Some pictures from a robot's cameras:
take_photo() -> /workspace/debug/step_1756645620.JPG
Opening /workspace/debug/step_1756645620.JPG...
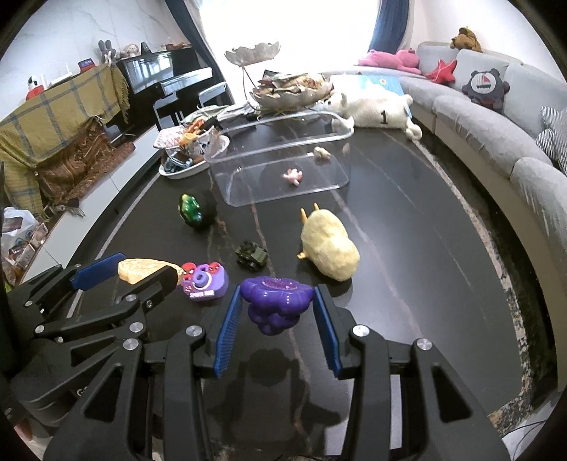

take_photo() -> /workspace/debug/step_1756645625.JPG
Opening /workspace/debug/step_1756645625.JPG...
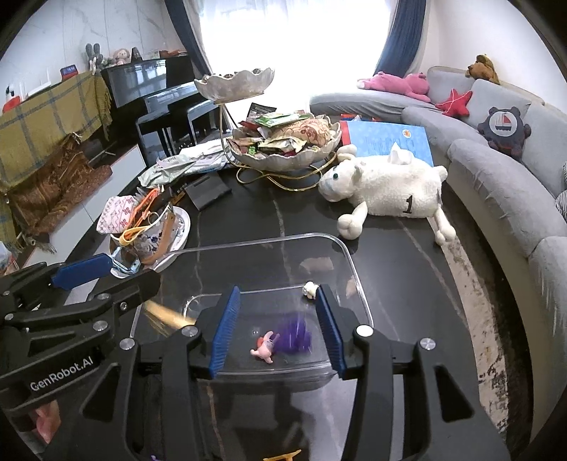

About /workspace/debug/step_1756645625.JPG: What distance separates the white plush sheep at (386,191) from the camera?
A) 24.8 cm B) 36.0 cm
B
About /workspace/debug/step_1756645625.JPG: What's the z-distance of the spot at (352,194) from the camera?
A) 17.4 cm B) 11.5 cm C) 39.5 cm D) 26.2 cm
C
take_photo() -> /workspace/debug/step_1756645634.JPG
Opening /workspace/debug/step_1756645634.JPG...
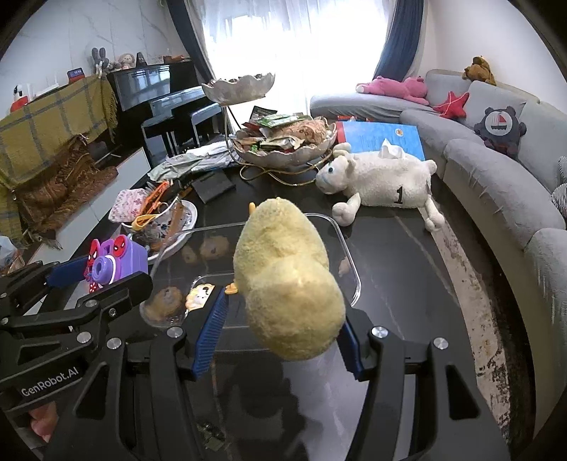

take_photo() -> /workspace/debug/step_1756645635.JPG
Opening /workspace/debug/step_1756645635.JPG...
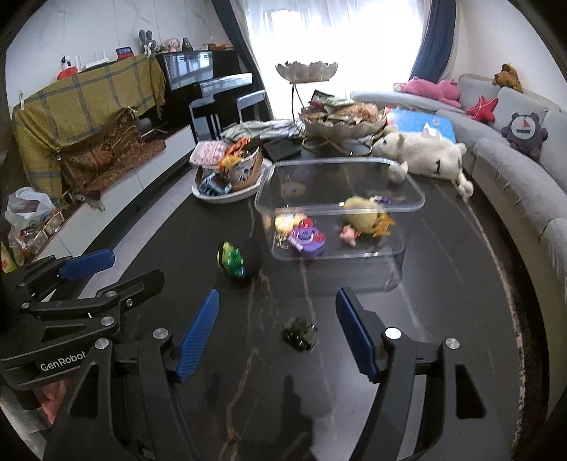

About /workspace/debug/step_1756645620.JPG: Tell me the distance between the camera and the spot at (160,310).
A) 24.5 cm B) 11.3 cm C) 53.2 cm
A
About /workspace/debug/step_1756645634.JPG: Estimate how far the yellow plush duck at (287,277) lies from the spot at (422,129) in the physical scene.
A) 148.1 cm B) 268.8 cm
A
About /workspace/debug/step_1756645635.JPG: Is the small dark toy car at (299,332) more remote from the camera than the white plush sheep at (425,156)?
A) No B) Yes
A
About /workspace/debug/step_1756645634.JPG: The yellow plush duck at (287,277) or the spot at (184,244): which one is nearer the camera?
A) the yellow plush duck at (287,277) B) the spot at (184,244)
A
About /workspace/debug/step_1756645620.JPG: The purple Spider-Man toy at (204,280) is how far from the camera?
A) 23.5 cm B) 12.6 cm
A
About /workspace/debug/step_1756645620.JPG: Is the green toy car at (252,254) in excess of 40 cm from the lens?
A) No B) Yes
A
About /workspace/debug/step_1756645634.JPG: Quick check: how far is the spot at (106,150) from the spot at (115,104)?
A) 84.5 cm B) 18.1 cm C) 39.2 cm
C
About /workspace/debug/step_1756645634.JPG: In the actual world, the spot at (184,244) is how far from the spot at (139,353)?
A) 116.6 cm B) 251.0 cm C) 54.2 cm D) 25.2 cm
D
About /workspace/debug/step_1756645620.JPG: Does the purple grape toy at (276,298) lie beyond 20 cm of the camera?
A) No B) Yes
A
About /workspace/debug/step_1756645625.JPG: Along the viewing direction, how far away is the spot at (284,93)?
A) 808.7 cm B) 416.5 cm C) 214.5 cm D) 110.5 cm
C
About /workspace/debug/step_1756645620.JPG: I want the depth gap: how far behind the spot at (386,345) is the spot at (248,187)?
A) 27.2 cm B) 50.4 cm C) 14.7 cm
A
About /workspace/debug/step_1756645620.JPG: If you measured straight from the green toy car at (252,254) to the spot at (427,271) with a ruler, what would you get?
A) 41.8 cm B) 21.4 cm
B
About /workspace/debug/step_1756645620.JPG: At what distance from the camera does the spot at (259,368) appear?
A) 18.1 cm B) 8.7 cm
A
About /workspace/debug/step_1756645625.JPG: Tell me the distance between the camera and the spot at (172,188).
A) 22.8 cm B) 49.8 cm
B
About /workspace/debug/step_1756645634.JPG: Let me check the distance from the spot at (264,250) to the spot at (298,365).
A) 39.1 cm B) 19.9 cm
B
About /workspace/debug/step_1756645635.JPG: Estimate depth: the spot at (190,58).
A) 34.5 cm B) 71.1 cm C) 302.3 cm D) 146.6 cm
D
